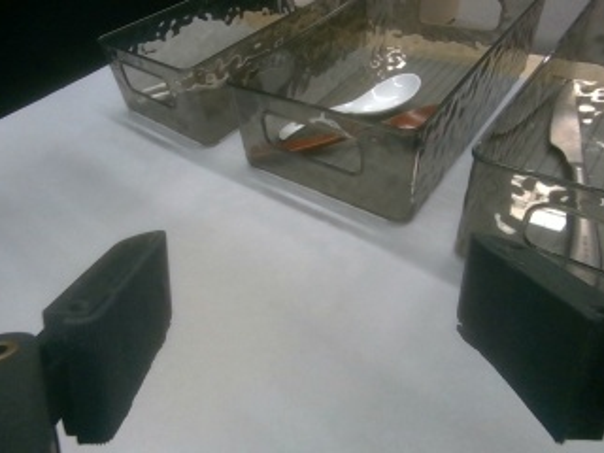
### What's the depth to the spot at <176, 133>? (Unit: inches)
From the viewpoint of this photo, the spot at <176, 133> is 15.8 in away.

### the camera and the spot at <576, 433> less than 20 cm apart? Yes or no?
Yes.

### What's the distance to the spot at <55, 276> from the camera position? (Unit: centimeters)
Along the camera's viewing axis, the spot at <55, 276> is 28.5 cm out.

